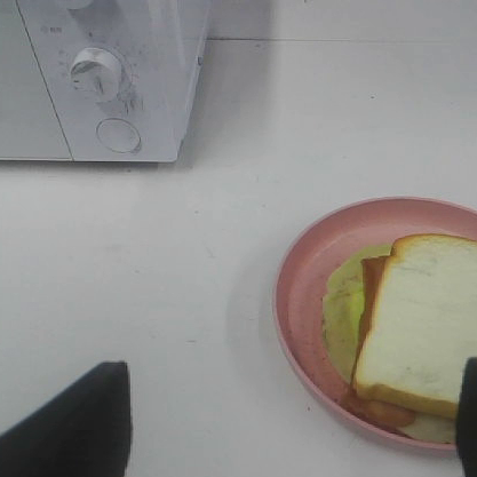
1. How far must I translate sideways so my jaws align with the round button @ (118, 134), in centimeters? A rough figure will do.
14 centimeters to the left
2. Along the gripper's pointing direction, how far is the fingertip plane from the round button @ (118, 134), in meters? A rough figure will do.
0.40 meters
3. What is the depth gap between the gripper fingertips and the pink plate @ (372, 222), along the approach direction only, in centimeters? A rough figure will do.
34 centimeters
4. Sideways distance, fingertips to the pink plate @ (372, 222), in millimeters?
70 millimeters to the right
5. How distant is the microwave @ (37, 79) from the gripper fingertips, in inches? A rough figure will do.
17 inches
